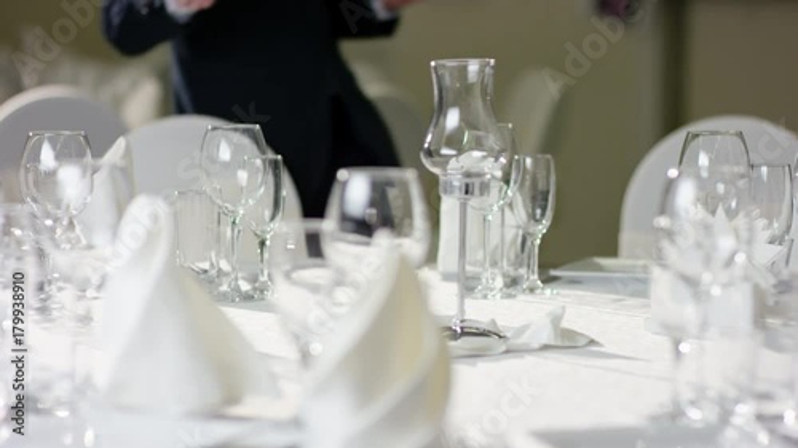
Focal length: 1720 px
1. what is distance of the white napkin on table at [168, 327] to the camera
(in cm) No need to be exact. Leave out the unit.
134
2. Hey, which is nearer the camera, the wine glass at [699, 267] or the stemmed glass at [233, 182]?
wine glass
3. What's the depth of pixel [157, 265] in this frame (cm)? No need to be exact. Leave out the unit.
137
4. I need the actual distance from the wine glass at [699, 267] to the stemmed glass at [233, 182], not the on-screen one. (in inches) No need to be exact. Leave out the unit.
26
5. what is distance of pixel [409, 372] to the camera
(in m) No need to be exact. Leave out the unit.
1.28
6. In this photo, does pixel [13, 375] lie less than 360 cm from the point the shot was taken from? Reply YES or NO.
YES
